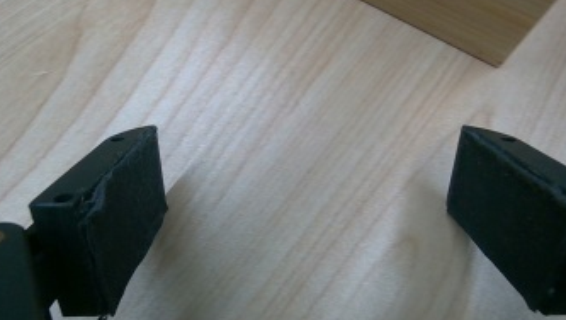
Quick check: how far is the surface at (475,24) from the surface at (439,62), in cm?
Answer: 1.5
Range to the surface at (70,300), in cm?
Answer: 6.1
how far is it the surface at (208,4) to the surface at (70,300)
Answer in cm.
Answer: 10.6
